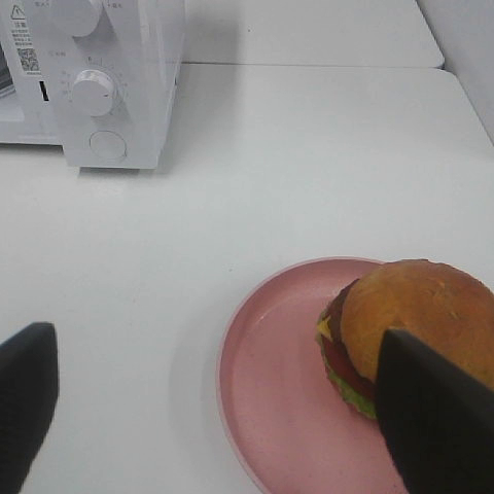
the round button @ (106, 144) est. width (cm) = 3.4
camera range to the burger @ (433, 301) (cm) = 28.9
the microwave @ (72, 74) z distance from camera (cm) = 44.3
